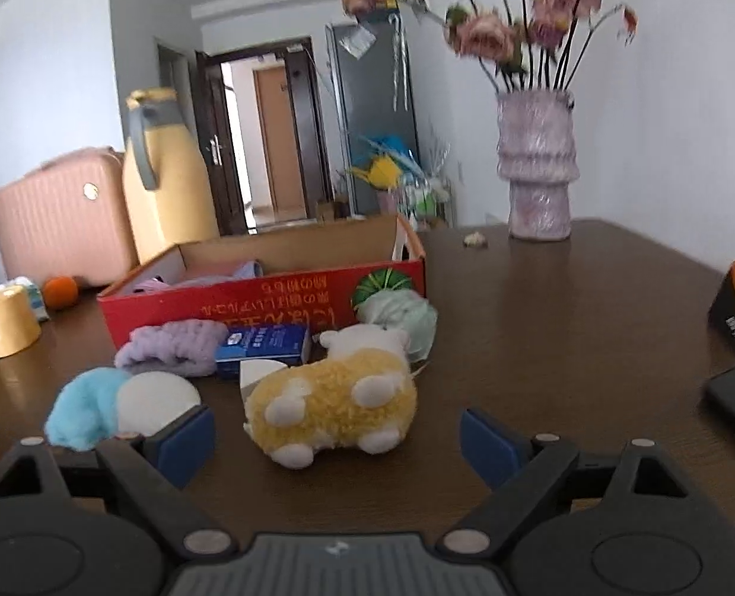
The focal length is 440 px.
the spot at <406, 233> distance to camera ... 20 inches
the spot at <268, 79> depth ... 182 inches
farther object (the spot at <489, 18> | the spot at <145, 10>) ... the spot at <145, 10>
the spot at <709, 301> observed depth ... 15 inches
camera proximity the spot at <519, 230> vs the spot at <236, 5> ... the spot at <519, 230>
